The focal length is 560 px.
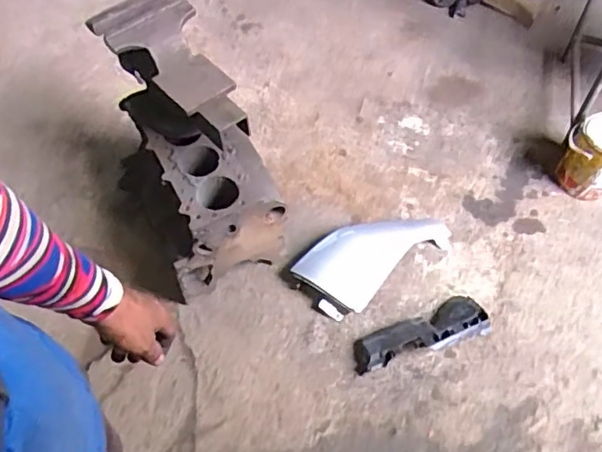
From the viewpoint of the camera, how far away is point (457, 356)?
4.551 ft

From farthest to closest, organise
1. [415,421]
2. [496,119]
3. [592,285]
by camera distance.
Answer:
[496,119] → [592,285] → [415,421]

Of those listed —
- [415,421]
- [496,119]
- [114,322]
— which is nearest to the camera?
[114,322]

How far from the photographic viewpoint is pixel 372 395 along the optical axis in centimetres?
134.0

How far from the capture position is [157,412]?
52.52 inches

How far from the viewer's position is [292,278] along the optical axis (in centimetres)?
146.9

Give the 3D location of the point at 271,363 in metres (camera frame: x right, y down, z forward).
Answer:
(-0.070, 0.337, 1.392)

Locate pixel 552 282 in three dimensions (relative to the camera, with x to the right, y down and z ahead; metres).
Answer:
(0.686, 0.154, 1.496)

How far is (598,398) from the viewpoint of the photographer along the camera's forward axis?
1341 millimetres

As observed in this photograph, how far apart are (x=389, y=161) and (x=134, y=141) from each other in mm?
767

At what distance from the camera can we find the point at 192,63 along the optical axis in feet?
4.080

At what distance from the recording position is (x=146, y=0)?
1.293 m

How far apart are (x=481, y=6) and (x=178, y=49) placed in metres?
1.334

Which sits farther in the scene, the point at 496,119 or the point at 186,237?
the point at 496,119

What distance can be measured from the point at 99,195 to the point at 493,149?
3.955 ft

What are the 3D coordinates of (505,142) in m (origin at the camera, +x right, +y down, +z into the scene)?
(0.667, -0.271, 1.795)

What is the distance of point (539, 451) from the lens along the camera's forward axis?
1.256 metres

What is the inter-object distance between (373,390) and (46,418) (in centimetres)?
106.8

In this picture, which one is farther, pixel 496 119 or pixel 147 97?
pixel 496 119

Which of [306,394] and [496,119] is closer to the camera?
[306,394]

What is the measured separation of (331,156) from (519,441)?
0.976 metres

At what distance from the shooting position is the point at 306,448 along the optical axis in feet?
4.235

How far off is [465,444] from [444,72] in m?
1.238
